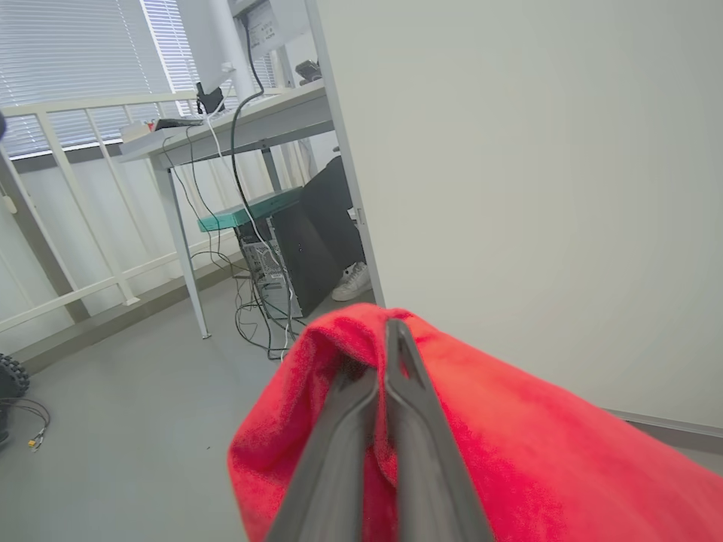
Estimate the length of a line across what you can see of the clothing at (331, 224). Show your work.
Real size: about 42.0 cm
Edges: (319, 172), (342, 268)
Apparent size = sqrt((342 - 319)^2 + (268 - 172)^2) = 99 px
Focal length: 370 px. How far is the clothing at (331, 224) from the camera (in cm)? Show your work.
Distance from the camera = focal length * real size / apparent size = 370 * 42.0 / 99 = 157.0 cm
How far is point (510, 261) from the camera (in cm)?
68.3
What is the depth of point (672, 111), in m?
0.471
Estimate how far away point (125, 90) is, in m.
2.372
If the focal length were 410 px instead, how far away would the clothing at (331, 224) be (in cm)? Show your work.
Distance from the camera = focal length * real size / apparent size = 410 * 42.0 / 99 = 173.9 cm
